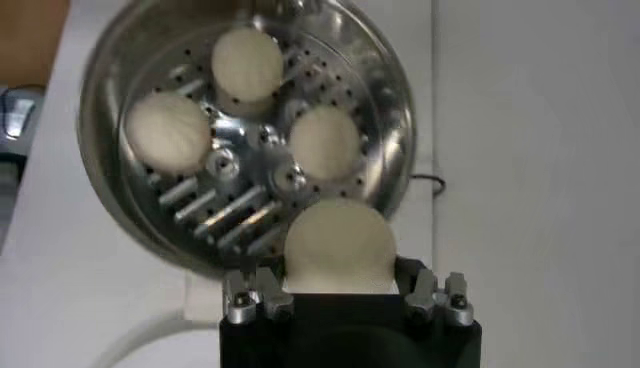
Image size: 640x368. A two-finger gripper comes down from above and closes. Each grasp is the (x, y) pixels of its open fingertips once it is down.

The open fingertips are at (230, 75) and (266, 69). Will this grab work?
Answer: No

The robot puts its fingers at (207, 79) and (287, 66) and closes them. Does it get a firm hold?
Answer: Yes

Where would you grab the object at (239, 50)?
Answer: [[204, 68], [289, 71]]

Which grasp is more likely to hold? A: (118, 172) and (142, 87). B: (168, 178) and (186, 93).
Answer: B

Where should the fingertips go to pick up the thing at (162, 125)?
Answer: [[164, 177], [179, 92]]

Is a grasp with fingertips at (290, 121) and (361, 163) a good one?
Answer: Yes

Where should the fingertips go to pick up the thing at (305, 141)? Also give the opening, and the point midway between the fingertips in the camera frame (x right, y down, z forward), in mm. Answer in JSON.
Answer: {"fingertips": [[289, 121], [356, 169]], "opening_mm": 90, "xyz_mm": [0, -43, 356]}

